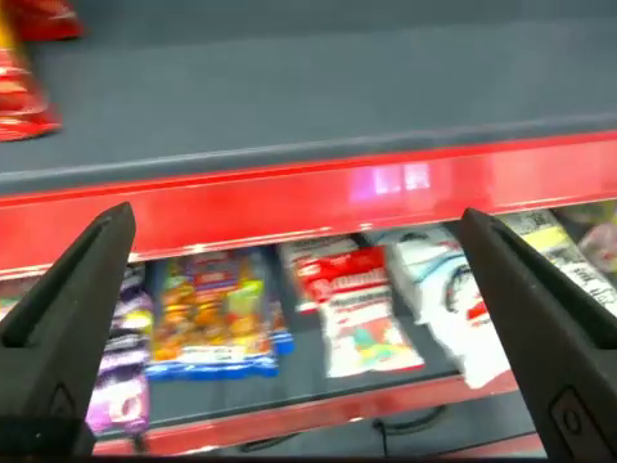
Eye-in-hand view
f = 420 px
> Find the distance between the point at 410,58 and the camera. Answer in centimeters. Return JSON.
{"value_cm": 26.3}
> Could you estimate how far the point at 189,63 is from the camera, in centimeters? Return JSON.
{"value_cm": 24.5}
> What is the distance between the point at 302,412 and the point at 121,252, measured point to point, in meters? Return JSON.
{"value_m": 0.430}
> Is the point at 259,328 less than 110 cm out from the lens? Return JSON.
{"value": true}
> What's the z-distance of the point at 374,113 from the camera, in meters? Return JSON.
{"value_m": 0.218}
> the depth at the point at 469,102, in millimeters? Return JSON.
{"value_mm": 232}
